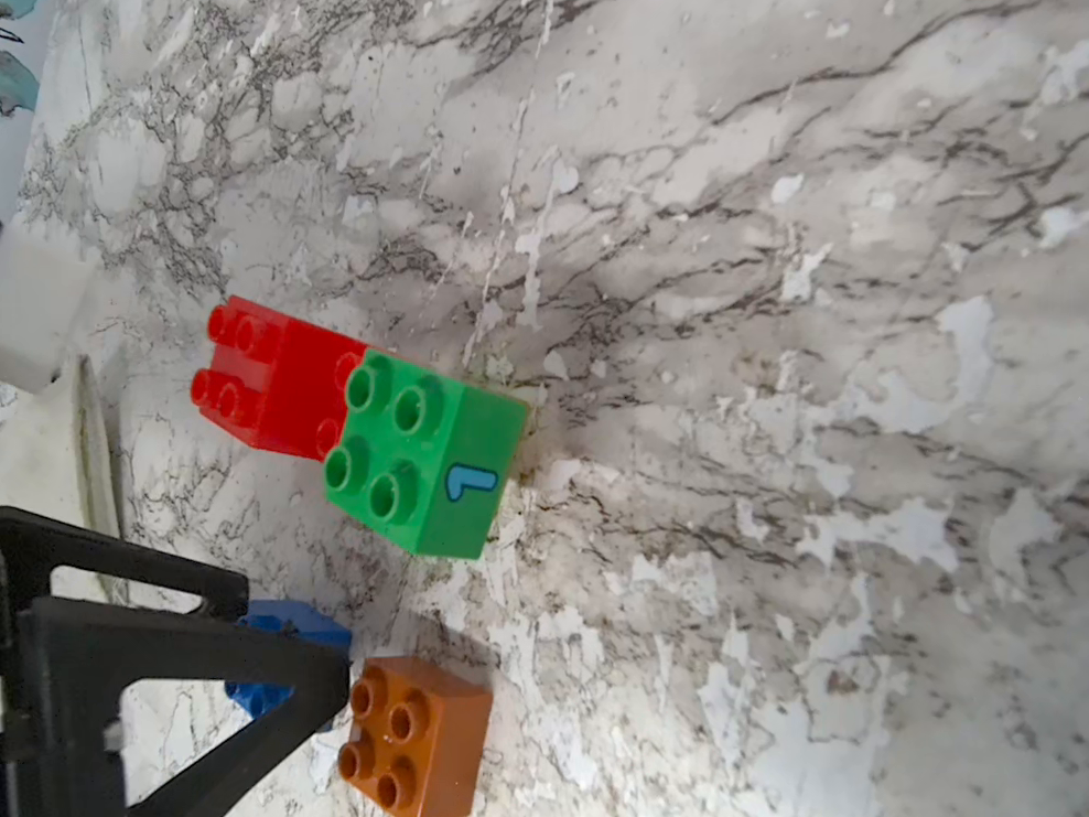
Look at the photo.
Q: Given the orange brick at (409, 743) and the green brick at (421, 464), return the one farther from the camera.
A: Looks like the orange brick.
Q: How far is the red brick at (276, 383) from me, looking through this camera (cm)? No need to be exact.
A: Roughly 17 cm.
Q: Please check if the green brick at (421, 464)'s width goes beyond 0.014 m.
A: yes
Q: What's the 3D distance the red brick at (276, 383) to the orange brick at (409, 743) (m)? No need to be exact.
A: It comes to 0.09 m.
